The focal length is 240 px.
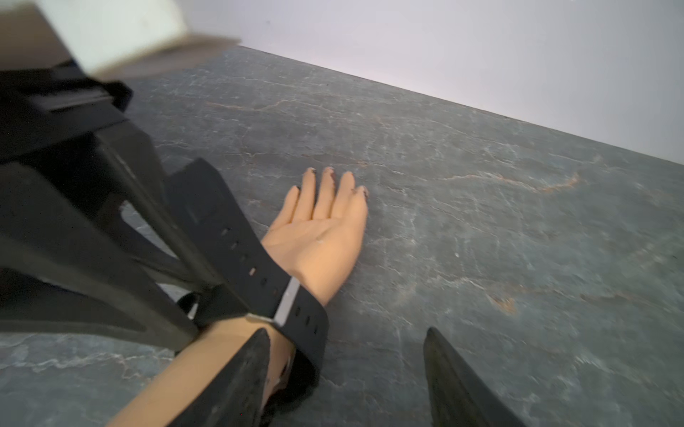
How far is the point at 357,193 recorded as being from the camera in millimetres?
212

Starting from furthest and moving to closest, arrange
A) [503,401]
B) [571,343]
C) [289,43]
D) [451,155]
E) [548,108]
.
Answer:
[289,43] → [548,108] → [451,155] → [571,343] → [503,401]

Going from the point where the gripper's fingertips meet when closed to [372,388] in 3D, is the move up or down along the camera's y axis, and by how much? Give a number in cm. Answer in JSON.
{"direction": "down", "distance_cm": 5.3}

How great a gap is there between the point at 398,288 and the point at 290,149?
0.627 ft

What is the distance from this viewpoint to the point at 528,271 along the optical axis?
8.04 inches

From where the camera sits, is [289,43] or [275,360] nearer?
[275,360]

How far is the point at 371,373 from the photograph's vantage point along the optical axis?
151mm

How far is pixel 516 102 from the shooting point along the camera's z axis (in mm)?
364

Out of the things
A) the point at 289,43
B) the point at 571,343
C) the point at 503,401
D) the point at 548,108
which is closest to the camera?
the point at 503,401

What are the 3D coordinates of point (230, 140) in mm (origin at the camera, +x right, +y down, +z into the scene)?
(-139, -77, 292)

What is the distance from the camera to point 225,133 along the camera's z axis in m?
0.298

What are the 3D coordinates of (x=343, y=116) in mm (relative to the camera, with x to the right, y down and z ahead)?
(0, -121, 341)

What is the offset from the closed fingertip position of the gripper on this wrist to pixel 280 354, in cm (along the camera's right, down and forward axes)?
(-3.1, 1.5, 1.9)

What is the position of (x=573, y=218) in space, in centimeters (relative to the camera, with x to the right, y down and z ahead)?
(23.6, 1.0, 24.6)

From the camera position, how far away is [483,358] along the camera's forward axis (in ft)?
0.527

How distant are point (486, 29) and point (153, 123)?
18.19 inches

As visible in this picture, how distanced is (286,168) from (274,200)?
1.83 inches

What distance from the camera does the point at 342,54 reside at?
1.388ft

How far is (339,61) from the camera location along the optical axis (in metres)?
0.432

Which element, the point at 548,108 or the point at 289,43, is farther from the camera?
the point at 289,43

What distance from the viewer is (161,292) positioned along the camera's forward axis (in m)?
0.099

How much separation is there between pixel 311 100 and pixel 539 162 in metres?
0.320

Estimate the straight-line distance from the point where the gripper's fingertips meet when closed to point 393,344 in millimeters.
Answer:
83

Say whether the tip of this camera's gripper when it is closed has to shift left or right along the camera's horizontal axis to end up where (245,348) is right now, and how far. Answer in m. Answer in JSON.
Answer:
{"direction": "left", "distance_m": 0.034}

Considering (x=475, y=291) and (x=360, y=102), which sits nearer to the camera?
(x=475, y=291)

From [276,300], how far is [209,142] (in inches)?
9.60

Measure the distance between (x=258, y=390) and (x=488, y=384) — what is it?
0.476 feet
